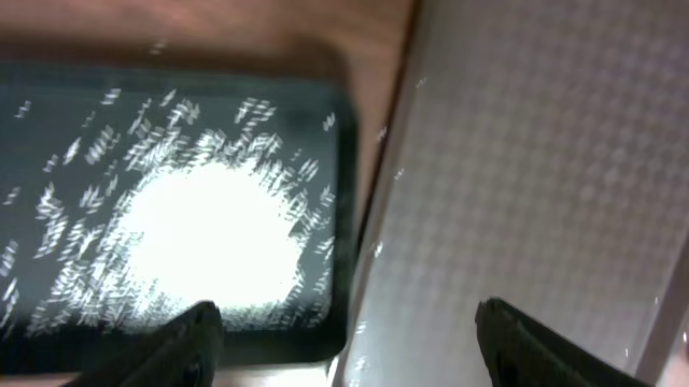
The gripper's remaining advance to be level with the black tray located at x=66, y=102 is 15.2 cm.
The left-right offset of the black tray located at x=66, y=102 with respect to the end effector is 17.9 cm to the left.
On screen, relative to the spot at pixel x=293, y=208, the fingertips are lower.
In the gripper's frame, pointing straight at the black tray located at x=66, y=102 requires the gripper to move up.
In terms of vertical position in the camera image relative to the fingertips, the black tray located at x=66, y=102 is further up.
